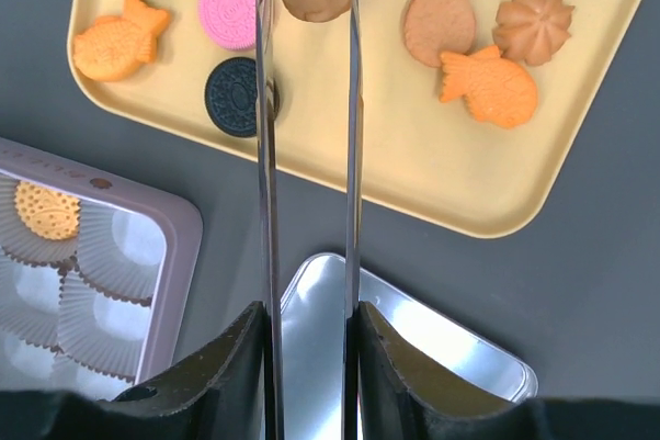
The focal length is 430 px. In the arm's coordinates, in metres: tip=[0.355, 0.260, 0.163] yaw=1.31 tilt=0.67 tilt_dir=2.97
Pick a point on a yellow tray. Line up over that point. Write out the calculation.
Yellow tray: at (470, 177)
Spot straight below the gripper: (331, 237)
Error right in the image ~ 0.088 m
Error up in the image ~ 0.041 m
Image right, in the arm's axes = (cos(yaw), sin(yaw)) = (cos(1.31), sin(1.31)) = (0.258, 0.966)
Image up, in the arm's axes = (-sin(yaw), cos(yaw)) = (-0.966, 0.258)
Move = error right * image right + error up * image up = 0.088 * (0.258, 0.966) + 0.041 * (-0.966, 0.258) = (-0.017, 0.096) m
Target = tip + move = (0.355, 0.260) + (-0.017, 0.096) = (0.338, 0.356) m
Length of the move = sqrt((-0.017)**2 + 0.096**2) = 0.097 m
Lined up before moving (within 0.02 m)? 0.097 >= 0.02, so no
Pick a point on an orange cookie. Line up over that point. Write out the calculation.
Orange cookie: at (439, 22)
Spot straight below the gripper: (331, 237)
Error right in the image ~ 0.062 m
Error up in the image ~ 0.129 m
Image right, in the arm's axes = (cos(yaw), sin(yaw)) = (cos(1.31), sin(1.31)) = (0.258, 0.966)
Image up, in the arm's axes = (-sin(yaw), cos(yaw)) = (-0.966, 0.258)
Move = error right * image right + error up * image up = 0.062 * (0.258, 0.966) + 0.129 * (-0.966, 0.258) = (-0.109, 0.093) m
Target = tip + move = (0.355, 0.260) + (-0.109, 0.093) = (0.246, 0.353) m
Length of the move = sqrt((-0.109)**2 + 0.093**2) = 0.143 m
Lined up before moving (within 0.02 m)? 0.143 >= 0.02, so no
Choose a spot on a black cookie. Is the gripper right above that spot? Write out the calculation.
Black cookie: at (231, 83)
Spot straight below the gripper: (331, 237)
Error right in the image ~ -0.060 m
Error up in the image ~ 0.096 m
Image right, in the arm's axes = (cos(yaw), sin(yaw)) = (cos(1.31), sin(1.31)) = (0.258, 0.966)
Image up, in the arm's axes = (-sin(yaw), cos(yaw)) = (-0.966, 0.258)
Move = error right * image right + error up * image up = -0.060 * (0.258, 0.966) + 0.096 * (-0.966, 0.258) = (-0.108, -0.033) m
Target = tip + move = (0.355, 0.260) + (-0.108, -0.033) = (0.247, 0.227) m
Length of the move = sqrt((-0.108)**2 + (-0.033)**2) = 0.113 m
Lined up (within 0.02 m)? 0.113 >= 0.02, so no
